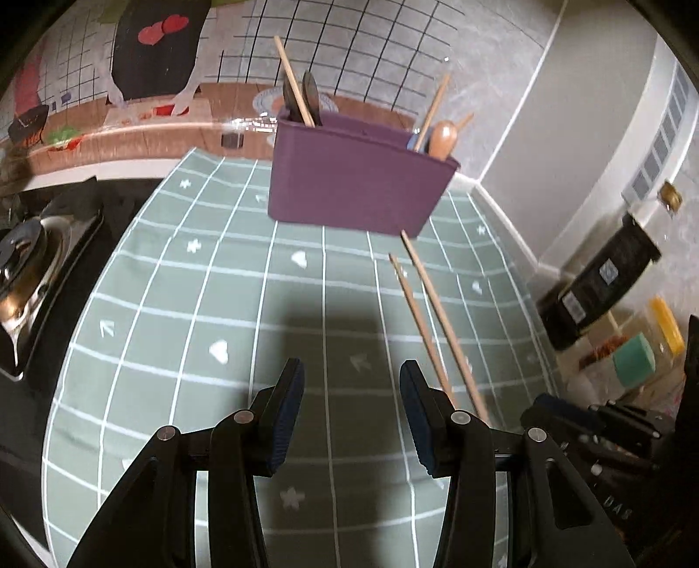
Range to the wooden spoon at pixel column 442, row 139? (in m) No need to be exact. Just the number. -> 0.25
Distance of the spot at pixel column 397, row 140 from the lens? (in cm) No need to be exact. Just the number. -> 28
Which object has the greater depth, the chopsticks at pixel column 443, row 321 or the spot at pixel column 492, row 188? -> spot at pixel column 492, row 188
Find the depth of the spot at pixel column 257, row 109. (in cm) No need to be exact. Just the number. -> 28
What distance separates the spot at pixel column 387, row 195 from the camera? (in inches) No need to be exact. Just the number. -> 10
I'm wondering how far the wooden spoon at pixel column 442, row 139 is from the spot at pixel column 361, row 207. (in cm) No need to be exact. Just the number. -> 12
